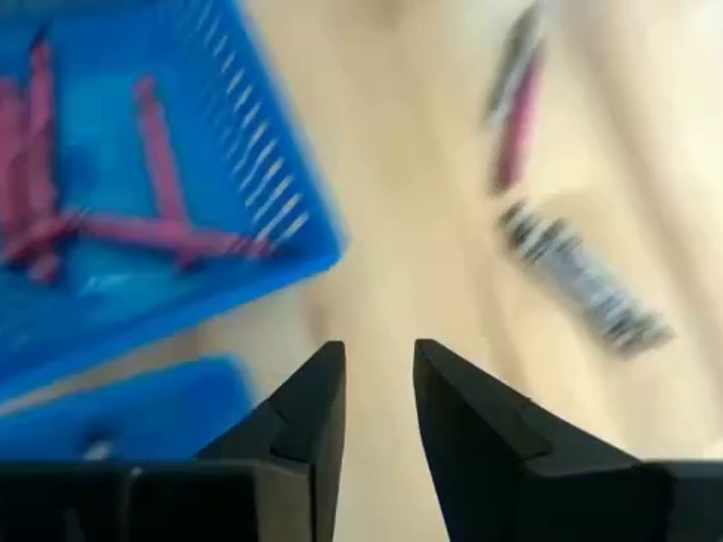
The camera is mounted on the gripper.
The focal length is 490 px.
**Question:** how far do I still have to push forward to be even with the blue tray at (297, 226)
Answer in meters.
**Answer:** 0.067 m

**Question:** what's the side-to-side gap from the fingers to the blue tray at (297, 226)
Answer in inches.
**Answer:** 1.0 in left

